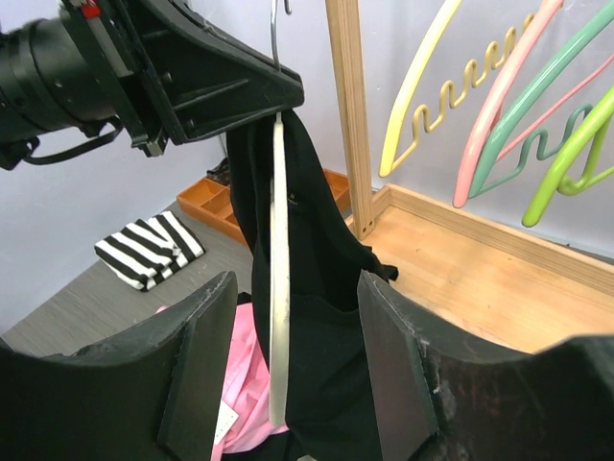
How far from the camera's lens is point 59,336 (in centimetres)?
70.3

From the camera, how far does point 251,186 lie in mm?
273

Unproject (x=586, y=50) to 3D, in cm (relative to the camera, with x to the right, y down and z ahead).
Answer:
(39.5, -25.6, 51.8)

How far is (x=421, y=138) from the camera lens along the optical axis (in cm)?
75.5

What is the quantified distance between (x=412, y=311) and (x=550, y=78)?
0.226 m

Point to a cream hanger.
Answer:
(279, 269)

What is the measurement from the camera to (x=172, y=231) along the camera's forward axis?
2.813 ft

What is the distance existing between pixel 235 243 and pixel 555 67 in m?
0.667

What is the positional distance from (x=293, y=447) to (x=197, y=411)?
354 mm

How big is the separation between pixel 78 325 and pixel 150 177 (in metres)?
0.395

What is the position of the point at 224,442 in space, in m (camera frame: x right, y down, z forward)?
(-0.075, 0.202, 0.364)

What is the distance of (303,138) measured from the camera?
25.8cm

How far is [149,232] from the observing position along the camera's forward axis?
0.854 m

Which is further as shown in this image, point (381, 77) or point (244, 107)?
point (381, 77)

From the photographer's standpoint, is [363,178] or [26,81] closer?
[26,81]

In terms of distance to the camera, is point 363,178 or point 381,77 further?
point 381,77

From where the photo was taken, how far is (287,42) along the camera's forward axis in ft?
2.582

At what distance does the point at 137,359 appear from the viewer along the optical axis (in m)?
0.064
